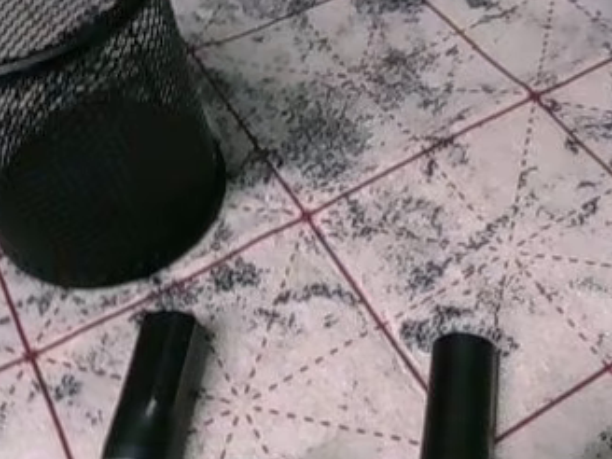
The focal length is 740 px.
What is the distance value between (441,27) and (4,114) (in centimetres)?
18.6

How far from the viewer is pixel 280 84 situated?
0.295m

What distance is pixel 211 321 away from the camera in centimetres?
23.7

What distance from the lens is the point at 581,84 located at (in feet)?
0.909

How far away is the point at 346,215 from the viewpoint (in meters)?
0.255

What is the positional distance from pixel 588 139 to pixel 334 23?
4.62 inches

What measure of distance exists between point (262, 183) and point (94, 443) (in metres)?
0.104

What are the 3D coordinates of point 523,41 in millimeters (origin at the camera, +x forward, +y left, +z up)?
(295, -89, 76)

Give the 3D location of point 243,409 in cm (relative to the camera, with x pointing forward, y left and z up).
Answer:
(21.9, 1.8, -5.4)

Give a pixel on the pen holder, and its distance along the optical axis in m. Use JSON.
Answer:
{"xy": [30, 69], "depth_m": 0.174}

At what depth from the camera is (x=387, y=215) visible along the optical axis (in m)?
0.253

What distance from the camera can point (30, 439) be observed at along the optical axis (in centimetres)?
22.1

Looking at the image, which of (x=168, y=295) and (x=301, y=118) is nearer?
(x=168, y=295)

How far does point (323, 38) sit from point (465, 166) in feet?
0.294

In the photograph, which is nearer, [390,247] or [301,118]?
[390,247]

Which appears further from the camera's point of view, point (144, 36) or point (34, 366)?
point (34, 366)

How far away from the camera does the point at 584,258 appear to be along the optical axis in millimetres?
233

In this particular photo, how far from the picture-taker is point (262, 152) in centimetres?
27.5
